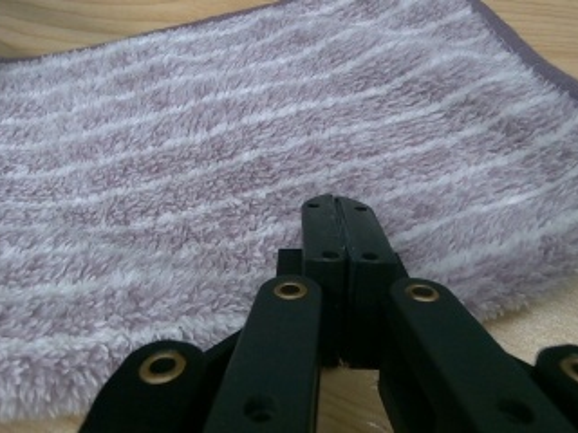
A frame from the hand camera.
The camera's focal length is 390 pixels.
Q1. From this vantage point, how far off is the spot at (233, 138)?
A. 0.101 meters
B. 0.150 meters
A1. B

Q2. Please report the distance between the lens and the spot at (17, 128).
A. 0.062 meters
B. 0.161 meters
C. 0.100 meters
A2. B

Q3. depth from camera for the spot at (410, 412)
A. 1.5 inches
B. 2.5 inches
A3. B

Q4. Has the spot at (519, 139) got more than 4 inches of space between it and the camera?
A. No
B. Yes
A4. B

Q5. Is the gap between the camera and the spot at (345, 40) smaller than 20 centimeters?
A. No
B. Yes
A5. B

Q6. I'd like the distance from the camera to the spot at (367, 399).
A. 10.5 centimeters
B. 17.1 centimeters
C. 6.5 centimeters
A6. A

